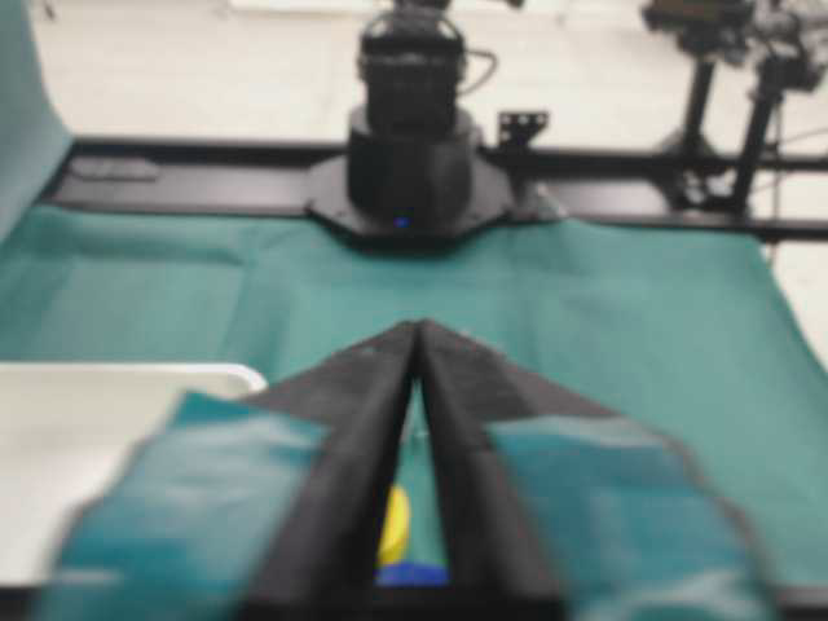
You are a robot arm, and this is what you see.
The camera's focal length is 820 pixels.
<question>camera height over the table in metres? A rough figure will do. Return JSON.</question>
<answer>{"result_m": 0.38}</answer>
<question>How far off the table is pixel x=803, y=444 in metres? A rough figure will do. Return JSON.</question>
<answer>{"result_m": 0.00}</answer>
